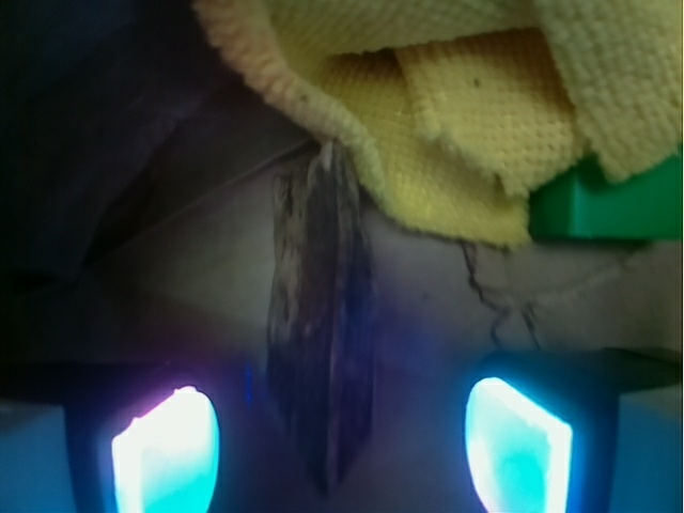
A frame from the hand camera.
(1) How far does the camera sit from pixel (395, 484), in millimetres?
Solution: The depth of pixel (395, 484) is 91 millimetres.
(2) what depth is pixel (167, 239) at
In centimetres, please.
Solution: Pixel (167, 239) sits 9.2 centimetres from the camera.
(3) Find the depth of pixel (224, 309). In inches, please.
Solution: In this image, the depth of pixel (224, 309) is roughly 3.5 inches.
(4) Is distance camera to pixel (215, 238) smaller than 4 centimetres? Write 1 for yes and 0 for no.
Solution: 0
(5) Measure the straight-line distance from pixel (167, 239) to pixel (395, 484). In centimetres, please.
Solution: In the real scene, pixel (167, 239) and pixel (395, 484) are separated by 8.9 centimetres, point to point.
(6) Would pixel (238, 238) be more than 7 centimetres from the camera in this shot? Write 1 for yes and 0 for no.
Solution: 1
